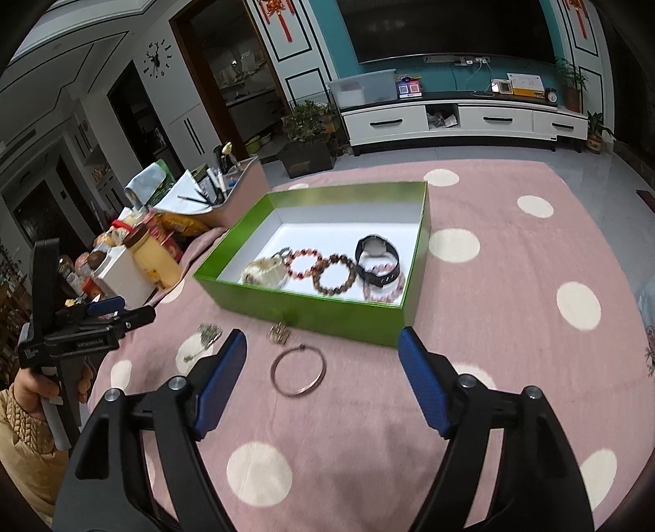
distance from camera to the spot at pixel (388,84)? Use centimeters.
135.7
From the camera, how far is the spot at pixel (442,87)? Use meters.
1.445
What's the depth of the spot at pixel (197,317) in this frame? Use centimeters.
36.1
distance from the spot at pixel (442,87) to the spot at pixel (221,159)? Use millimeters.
1863
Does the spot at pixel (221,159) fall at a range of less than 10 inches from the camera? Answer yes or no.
No.
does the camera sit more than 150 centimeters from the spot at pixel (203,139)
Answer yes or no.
Yes.
